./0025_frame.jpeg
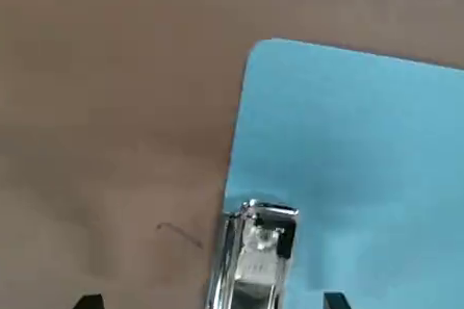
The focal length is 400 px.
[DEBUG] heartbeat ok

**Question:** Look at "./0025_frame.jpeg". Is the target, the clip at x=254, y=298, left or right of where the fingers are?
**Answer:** right

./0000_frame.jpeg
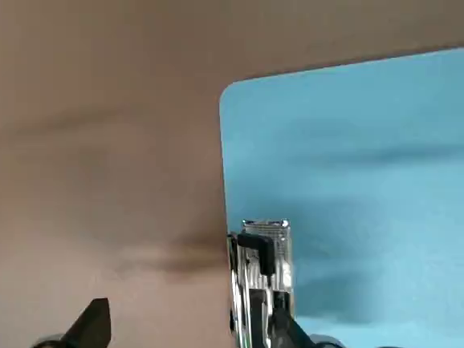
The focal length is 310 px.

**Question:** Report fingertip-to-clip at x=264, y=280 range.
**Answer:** about 4 cm

